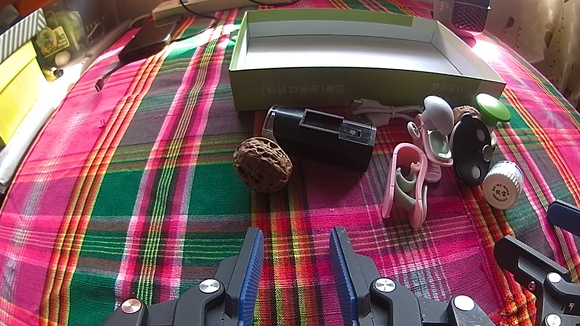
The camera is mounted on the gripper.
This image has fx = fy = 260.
Input: What is the position of the white lid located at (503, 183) in metres, measured from the camera along the axes x right, y up, z backward?
Output: (0.126, -0.009, -0.123)
Input: Report x, y, z in metres for the walnut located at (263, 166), relative to the camera, with axes x right, y up, z backward.
Output: (-0.016, 0.001, -0.129)
